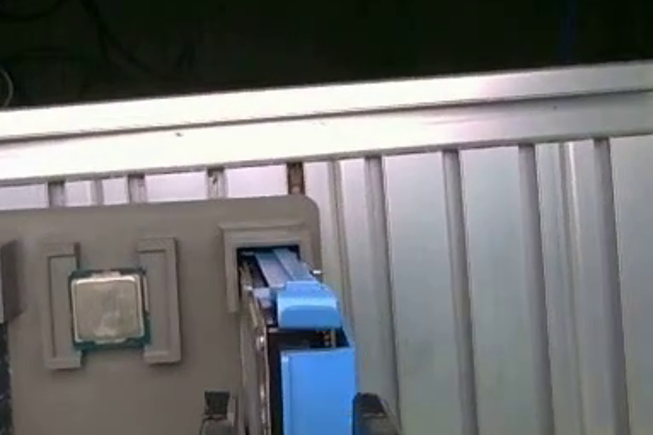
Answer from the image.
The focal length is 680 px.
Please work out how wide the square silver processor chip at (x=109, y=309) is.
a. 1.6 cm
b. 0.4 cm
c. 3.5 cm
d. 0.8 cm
c
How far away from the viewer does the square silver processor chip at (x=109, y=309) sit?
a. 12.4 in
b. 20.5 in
a
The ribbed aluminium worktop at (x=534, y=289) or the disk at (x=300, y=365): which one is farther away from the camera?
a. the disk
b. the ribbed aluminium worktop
b
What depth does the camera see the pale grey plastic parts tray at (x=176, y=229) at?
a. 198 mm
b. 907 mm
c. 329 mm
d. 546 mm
c
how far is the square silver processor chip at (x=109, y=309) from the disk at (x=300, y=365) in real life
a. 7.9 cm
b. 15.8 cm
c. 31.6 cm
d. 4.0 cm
b
